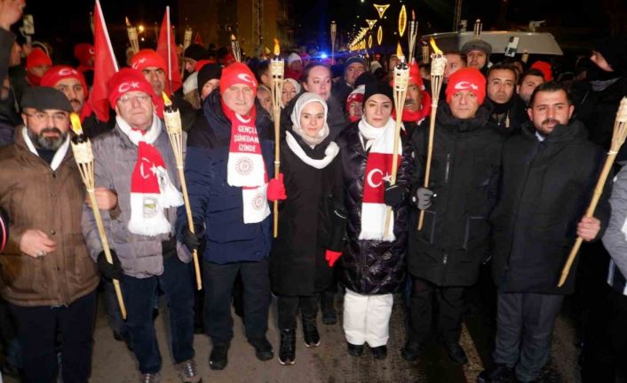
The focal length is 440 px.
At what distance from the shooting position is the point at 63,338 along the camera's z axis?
127 inches

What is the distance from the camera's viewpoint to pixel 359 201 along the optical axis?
385 cm

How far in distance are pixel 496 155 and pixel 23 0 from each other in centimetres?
364

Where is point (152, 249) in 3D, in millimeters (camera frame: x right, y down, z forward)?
(-1210, 433, 3285)

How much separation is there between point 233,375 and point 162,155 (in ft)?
6.77

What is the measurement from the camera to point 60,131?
9.92ft

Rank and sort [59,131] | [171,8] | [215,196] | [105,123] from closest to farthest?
[59,131] < [215,196] < [105,123] < [171,8]

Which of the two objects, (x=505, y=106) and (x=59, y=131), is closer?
(x=59, y=131)

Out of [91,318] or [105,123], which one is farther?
[105,123]

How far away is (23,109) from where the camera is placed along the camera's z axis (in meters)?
2.98

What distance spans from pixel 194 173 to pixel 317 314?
7.39ft

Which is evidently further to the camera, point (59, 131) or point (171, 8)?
point (171, 8)

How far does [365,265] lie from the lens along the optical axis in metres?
3.86

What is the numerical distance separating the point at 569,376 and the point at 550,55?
8126mm

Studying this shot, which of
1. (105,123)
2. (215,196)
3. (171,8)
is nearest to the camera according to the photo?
(215,196)

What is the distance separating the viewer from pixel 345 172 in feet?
12.7

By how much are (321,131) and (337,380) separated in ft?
7.21

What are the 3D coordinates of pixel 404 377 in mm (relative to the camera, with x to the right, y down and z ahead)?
(810, 1652, 3896)

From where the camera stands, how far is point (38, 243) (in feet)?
9.32

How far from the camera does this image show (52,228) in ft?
9.85

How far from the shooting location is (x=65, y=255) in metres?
3.08

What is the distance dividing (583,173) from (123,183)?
3350mm

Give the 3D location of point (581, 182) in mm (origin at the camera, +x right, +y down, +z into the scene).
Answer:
(1966, -65, 3215)
